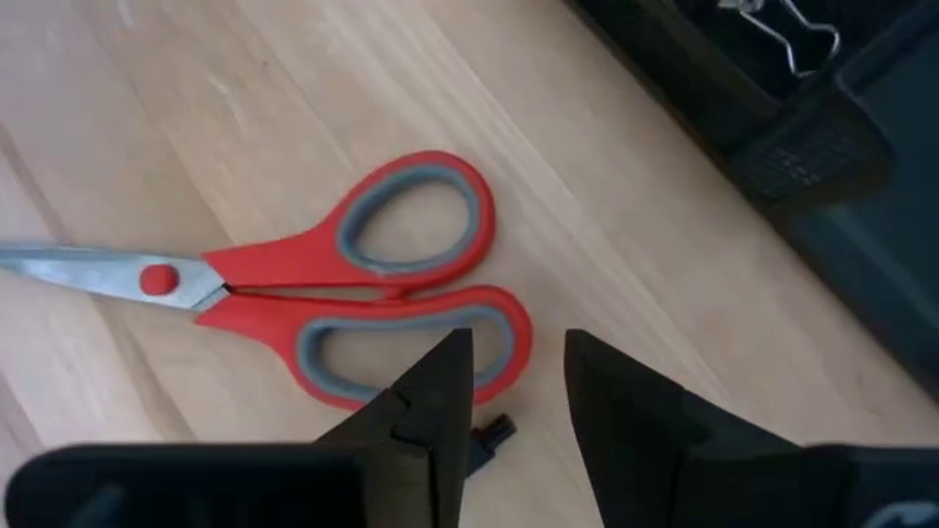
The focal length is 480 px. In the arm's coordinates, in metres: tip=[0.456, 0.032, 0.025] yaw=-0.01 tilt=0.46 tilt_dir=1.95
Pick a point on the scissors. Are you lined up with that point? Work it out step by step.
Scissors: pixel (314, 258)
Where the gripper would land: (523, 339)
Gap right in the picture ≈ -0.061 m
Gap up in the picture ≈ 0.022 m
Picture right, in the arm's axes = (cos(yaw), sin(yaw)) = (cos(-0.01), sin(-0.01)) = (1.000, -0.010)
Picture up, in the arm's axes = (-sin(yaw), cos(yaw)) = (0.010, 1.000)
Move = gap right × picture right + gap up × picture up = -0.061 × (1.000, -0.010) + 0.022 × (0.010, 1.000) = (-0.061, 0.023) m
Goal = tip + move = (0.456, 0.032) + (-0.061, 0.023) = (0.395, 0.055) m
Distance to move = √((-0.061)² + 0.023²) = 0.065 m
Lined up (within 0.02 m)? 0.065 ≥ 0.02, so no
